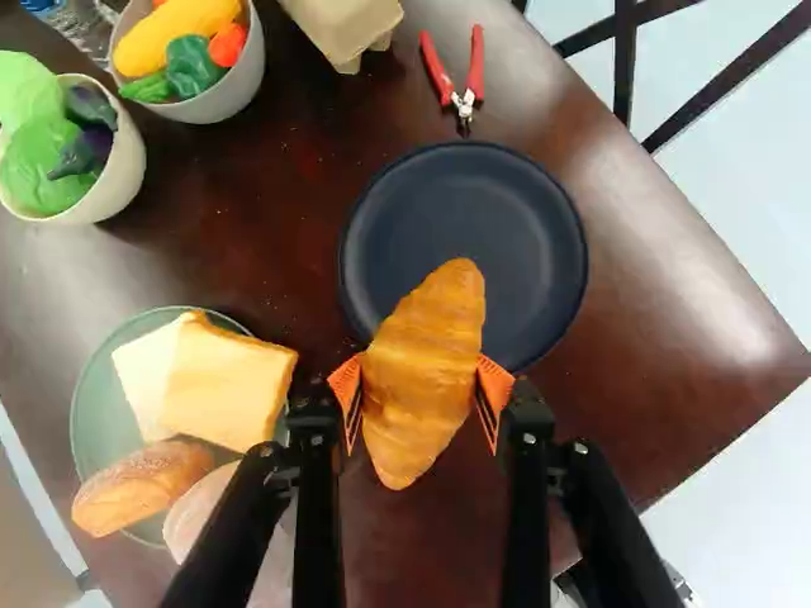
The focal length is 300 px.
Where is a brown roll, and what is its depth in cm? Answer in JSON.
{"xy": [140, 489], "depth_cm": 27.5}
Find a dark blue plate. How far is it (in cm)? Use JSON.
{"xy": [532, 241], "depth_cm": 31.9}
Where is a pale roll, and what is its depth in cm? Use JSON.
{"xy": [194, 509], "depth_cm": 26.7}
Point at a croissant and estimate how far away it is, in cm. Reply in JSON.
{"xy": [423, 369], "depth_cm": 15.0}
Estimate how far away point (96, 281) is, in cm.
35.4
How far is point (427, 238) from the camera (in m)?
0.327
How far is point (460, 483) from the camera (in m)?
0.312
